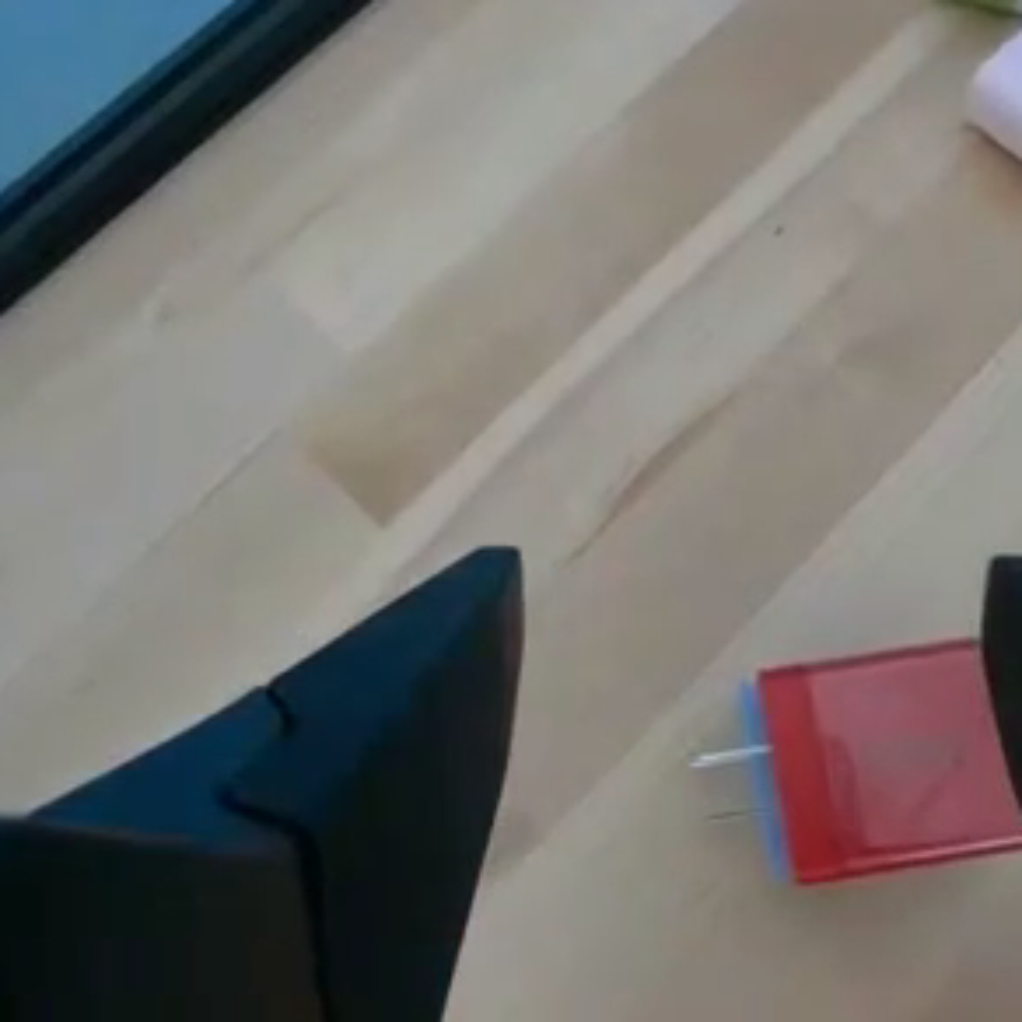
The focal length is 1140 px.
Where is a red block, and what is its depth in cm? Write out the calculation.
Location: (894, 789)
Opposite edges: (873, 657), (911, 867)
Size in pixels = √((911 − 873)² + (867 − 657)²) = 213 px
True size ≈ 4.4 cm
Distance from the camera = focal length × true size ÷ size in pixels = 1140 × 4.4 ÷ 213 = 23.5 cm
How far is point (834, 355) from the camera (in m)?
0.334
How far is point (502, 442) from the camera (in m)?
0.333
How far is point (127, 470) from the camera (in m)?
0.340
